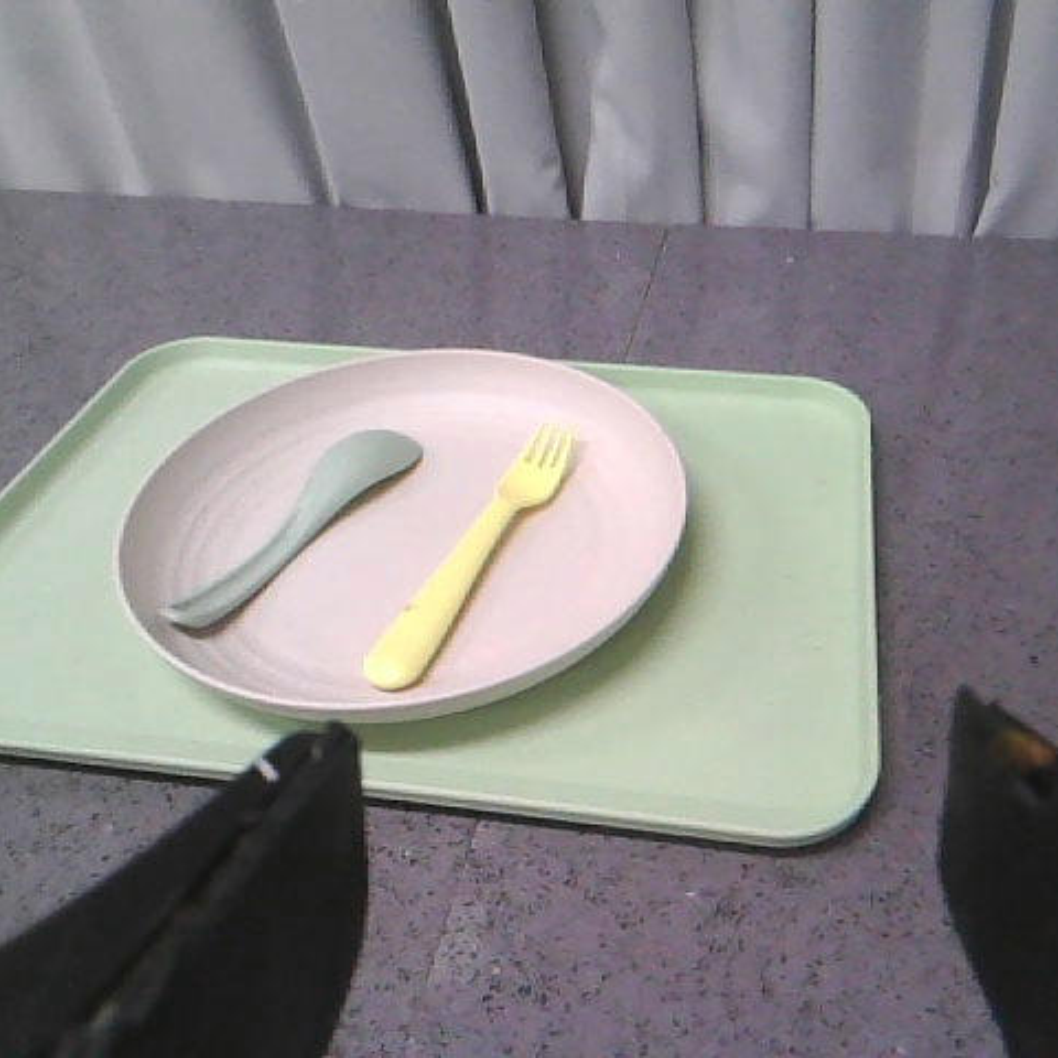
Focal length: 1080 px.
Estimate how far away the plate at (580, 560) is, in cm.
41.1
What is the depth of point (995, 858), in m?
0.101
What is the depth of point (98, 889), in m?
0.083
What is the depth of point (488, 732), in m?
0.382
